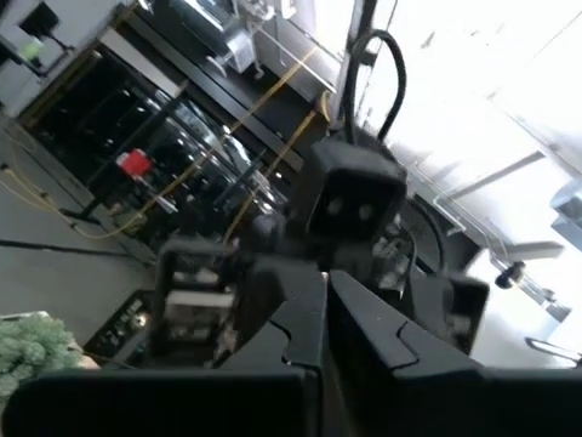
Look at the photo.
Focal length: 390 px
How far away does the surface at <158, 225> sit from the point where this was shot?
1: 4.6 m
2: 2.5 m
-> 1
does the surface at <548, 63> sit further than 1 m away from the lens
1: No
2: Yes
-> 2
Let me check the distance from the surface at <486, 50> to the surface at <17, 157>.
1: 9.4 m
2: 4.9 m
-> 2
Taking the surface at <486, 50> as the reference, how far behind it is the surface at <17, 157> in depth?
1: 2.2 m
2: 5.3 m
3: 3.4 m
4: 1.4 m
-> 1
